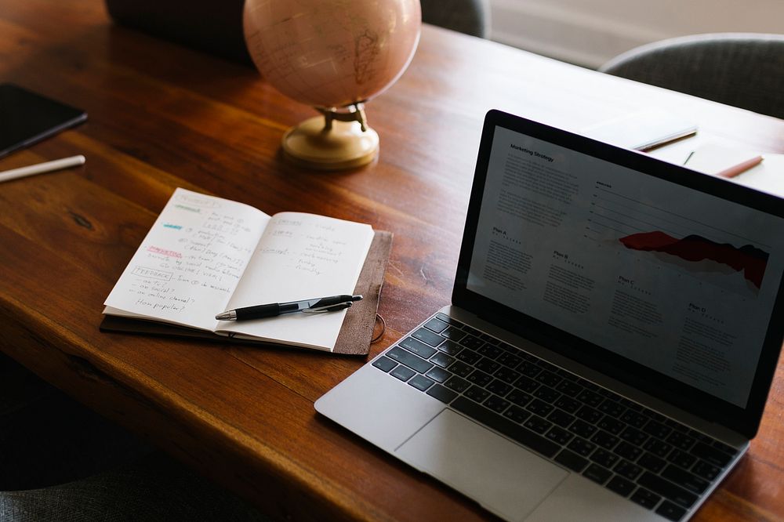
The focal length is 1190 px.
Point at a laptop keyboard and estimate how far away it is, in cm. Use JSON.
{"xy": [561, 416], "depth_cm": 95.6}
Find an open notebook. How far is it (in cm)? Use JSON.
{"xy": [250, 273], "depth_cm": 111.5}
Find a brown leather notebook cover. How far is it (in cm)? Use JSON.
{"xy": [347, 334], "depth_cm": 104.7}
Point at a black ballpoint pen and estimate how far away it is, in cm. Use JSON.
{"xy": [288, 307], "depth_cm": 106.4}
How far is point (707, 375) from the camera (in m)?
0.947
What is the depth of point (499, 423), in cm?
94.9
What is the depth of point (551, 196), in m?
0.997
